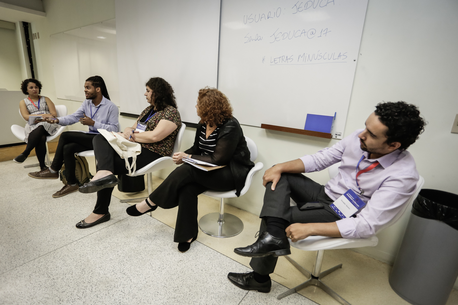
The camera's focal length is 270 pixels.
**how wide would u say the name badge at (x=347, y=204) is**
0.11 metres.

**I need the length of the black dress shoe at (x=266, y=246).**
0.26 metres.

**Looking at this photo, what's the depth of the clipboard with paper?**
1.65 metres.

